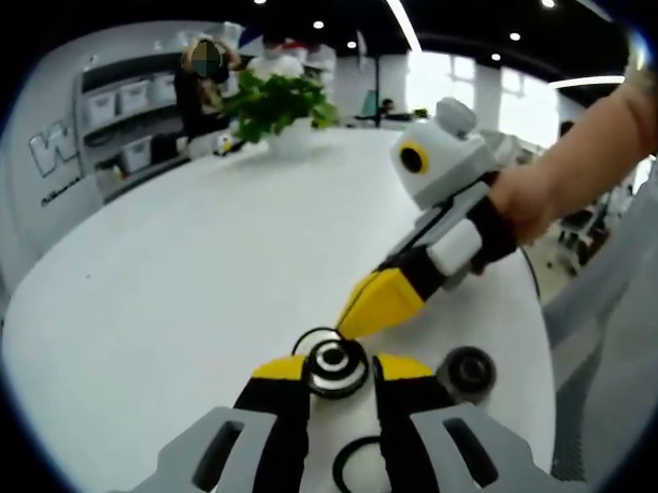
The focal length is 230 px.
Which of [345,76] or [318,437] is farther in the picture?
[345,76]

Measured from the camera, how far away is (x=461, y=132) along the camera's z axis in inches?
5.30

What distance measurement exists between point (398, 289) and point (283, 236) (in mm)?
195

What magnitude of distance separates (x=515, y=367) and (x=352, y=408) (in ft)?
0.43

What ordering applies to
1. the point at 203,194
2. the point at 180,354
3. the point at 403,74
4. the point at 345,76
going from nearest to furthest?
the point at 180,354 → the point at 203,194 → the point at 403,74 → the point at 345,76

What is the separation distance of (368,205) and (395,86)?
196.53 inches

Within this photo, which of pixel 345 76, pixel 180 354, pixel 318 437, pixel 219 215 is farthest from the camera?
pixel 345 76

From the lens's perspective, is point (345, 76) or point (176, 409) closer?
point (176, 409)

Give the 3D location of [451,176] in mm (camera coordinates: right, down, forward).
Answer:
(86, -50, 139)

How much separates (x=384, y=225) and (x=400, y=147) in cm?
14.9

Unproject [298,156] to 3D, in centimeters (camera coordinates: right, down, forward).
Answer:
(-10.0, -29.1, 69.1)

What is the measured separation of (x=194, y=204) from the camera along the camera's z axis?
1.347 ft

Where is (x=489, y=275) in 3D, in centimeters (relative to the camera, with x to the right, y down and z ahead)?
(17.5, 3.1, 20.3)

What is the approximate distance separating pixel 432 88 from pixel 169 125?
464.5 cm

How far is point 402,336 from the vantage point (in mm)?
158

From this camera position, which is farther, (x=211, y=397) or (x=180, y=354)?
(x=180, y=354)

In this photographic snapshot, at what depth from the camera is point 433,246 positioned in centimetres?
11.3

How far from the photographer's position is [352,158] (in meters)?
0.64

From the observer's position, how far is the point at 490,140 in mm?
682

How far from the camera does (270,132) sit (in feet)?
2.00

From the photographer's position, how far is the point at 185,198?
457 mm

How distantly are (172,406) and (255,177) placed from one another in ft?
1.68

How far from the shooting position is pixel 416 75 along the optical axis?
11.497ft
